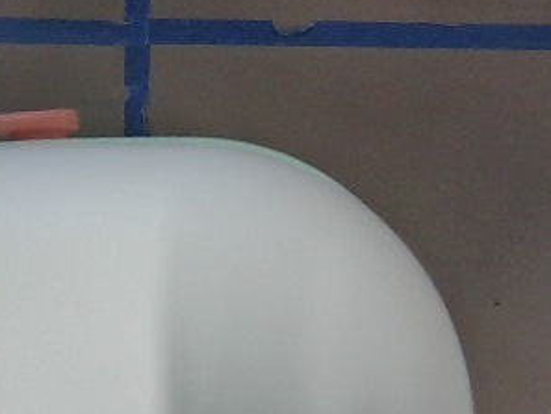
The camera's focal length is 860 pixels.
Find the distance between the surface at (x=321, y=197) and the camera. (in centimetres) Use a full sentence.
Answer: Seen from the camera, the surface at (x=321, y=197) lies at a depth of 19.1 centimetres.
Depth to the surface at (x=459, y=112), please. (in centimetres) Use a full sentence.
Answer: The surface at (x=459, y=112) sits 35.8 centimetres from the camera.
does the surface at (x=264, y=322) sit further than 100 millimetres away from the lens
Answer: yes
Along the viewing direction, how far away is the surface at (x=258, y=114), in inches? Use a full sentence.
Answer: The surface at (x=258, y=114) is at a depth of 13.9 inches.
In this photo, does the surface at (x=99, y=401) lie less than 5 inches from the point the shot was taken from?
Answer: no
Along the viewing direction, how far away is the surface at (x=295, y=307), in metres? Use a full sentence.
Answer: The depth of the surface at (x=295, y=307) is 0.177 metres.
